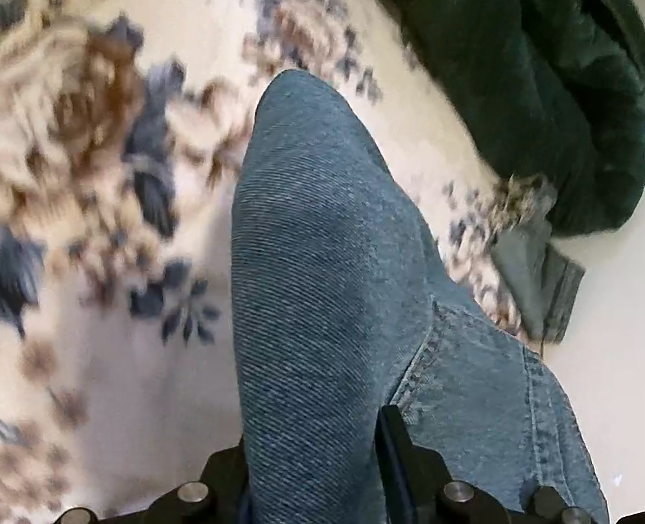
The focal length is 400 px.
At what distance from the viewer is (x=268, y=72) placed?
13.97 inches

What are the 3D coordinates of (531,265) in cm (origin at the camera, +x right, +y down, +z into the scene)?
(36.0, -0.1, 63.0)

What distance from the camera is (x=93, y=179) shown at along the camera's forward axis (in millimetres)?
233

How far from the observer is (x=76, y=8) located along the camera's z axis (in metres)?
0.24

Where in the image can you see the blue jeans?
(322, 275)

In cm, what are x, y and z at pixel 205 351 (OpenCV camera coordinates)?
(-8.0, 6.0, 26.2)

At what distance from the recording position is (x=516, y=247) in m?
0.59

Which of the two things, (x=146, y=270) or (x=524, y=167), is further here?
(x=524, y=167)

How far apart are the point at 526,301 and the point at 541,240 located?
0.13m

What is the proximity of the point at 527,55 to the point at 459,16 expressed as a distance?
122 millimetres

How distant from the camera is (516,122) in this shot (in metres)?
0.55

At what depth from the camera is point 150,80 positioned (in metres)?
0.27

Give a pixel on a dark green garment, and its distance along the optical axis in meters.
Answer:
(516, 22), 0.454 meters

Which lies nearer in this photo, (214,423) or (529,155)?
(214,423)

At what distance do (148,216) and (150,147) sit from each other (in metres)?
0.05

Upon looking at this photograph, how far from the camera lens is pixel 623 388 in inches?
19.18

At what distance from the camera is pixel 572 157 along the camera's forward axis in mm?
576

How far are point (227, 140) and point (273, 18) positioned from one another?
17.8cm

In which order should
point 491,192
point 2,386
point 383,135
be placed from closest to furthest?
1. point 2,386
2. point 383,135
3. point 491,192

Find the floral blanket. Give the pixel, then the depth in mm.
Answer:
(17,152), 199 mm
